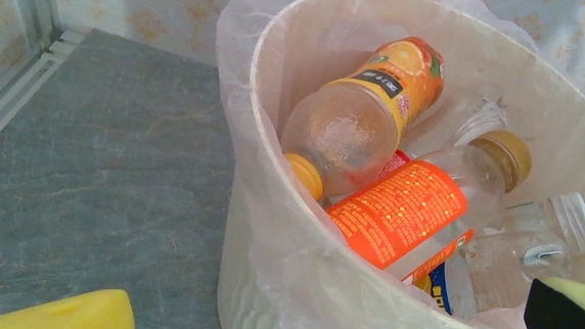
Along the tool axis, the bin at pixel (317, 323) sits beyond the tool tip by 53 mm.
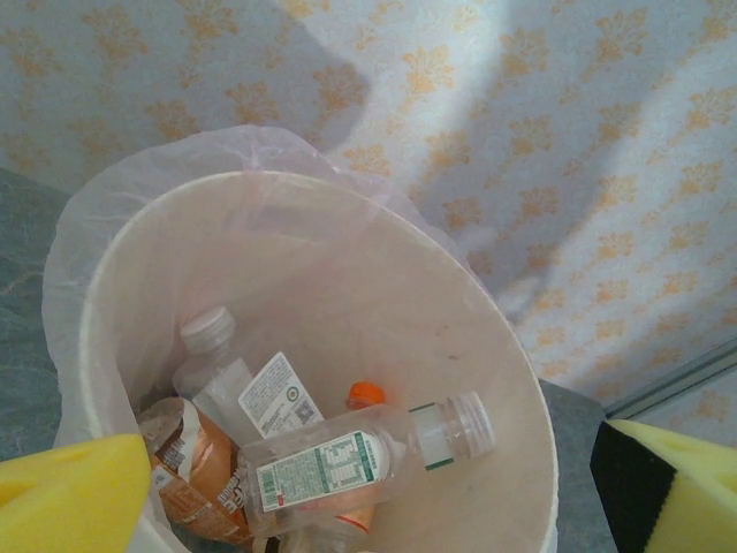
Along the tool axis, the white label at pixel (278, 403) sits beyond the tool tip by 208 mm.
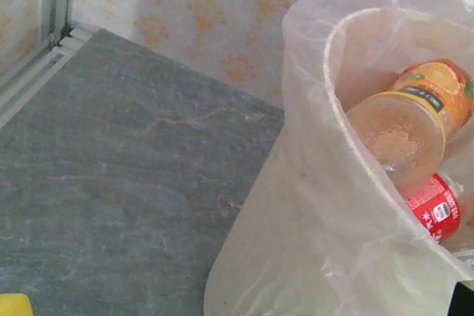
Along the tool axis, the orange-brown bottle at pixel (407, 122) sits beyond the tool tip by 167 mm.
